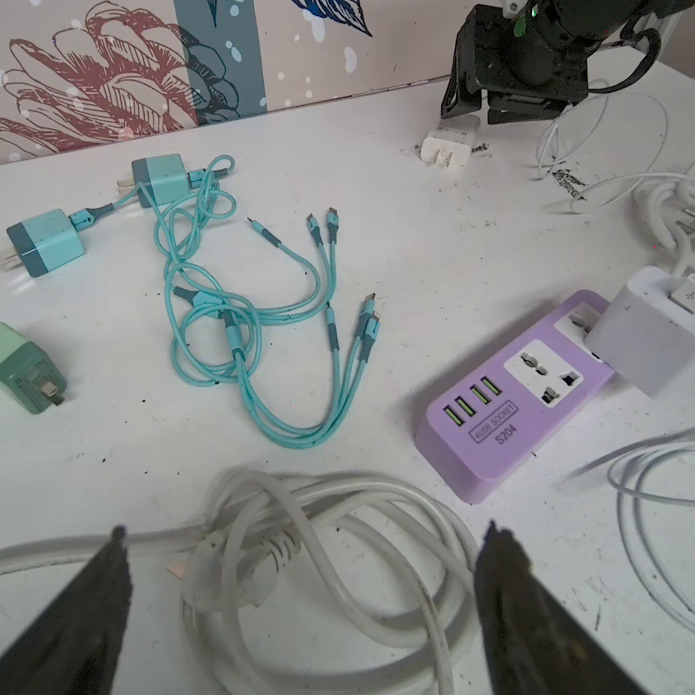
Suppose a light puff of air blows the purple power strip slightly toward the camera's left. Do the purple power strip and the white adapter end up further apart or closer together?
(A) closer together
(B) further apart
(B) further apart
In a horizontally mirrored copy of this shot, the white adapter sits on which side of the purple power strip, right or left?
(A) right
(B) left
(B) left
